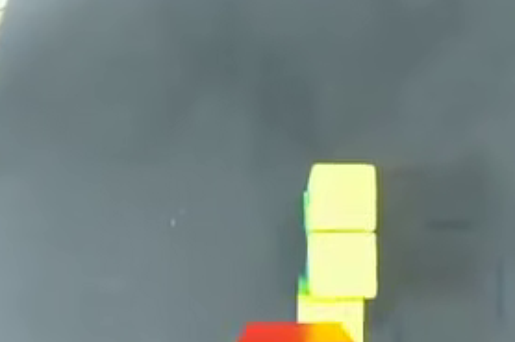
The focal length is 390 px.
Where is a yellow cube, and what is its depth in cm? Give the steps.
Location: (341, 187)
Edge pixels: (306, 197), (375, 197)
Span in the image = 375 - 306 = 69 px
True span ~ 3.2 cm
Depth = focal length * true span / span in the image = 390 * 3.2 / 69 = 18.1 cm
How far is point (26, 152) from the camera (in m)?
0.26
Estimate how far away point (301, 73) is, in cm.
27.3
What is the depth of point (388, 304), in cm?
26.4
